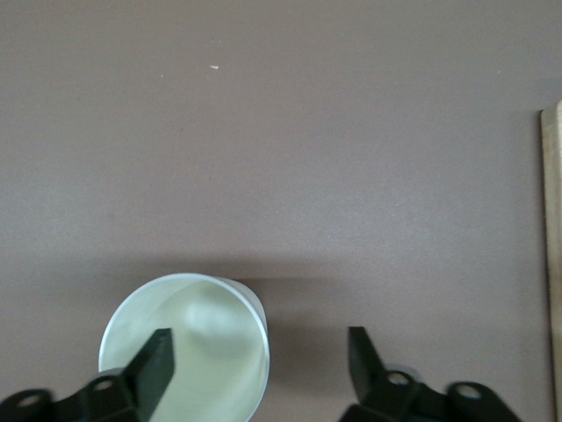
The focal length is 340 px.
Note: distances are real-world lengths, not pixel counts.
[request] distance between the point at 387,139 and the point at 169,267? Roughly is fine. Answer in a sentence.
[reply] A string stretched from the point at 387,139 to the point at 169,267 would measure 0.17 m.
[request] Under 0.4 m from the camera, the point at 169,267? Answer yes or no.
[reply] Yes
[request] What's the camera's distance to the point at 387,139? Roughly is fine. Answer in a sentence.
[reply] The z-distance from the camera to the point at 387,139 is 0.23 m.
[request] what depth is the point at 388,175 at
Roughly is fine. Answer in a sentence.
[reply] From the lens, the point at 388,175 is about 0.23 m away.
